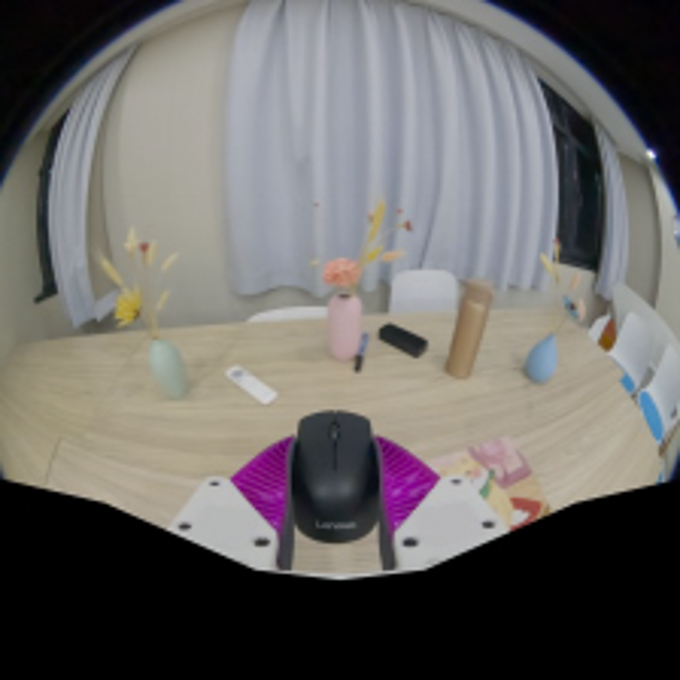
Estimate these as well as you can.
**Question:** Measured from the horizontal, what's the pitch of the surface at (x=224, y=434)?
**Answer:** approx. 0°

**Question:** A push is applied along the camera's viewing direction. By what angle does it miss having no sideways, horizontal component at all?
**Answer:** approx. 58°

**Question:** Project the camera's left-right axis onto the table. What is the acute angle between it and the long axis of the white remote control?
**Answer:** approx. 38°

